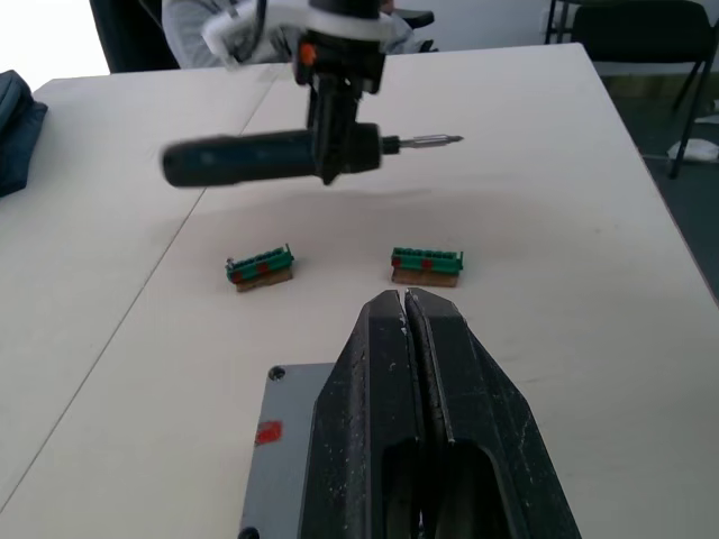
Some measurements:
Query: Not the pixel distance, the real one: how far is the surface at (212, 30) from the flat grey lid @ (287, 446)?
1: 0.055 metres
2: 0.245 metres
3: 0.026 metres
4: 0.116 metres
Result: 2: 0.245 metres
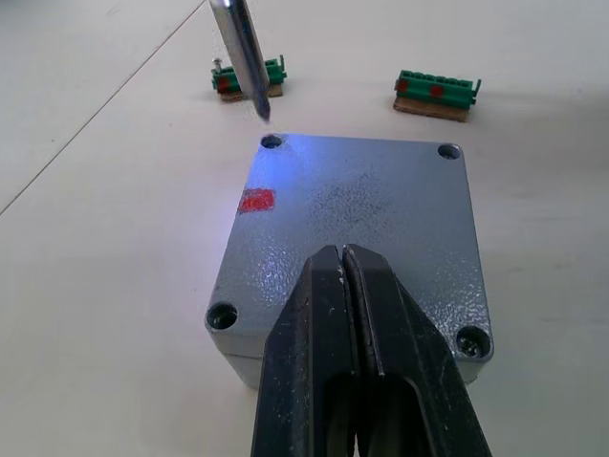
Query: Not the pixel distance, the real one: how far is the surface at (81, 128) from the surface at (243, 214)?
1: 0.174 metres
2: 0.118 metres
3: 0.080 metres
Result: 1: 0.174 metres
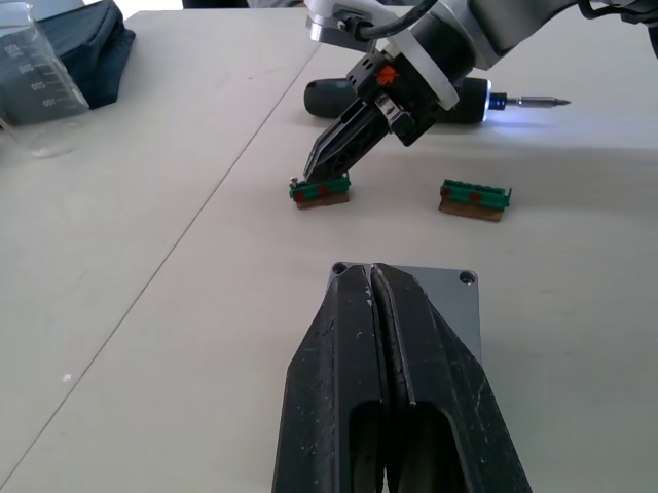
Query: Not the pixel distance, the real one: how far is the electric screwdriver @ (471, 104) from the small green-and-brown terminal block @ (320, 192)?
1: 0.150 metres
2: 0.265 metres
Result: 1: 0.150 metres
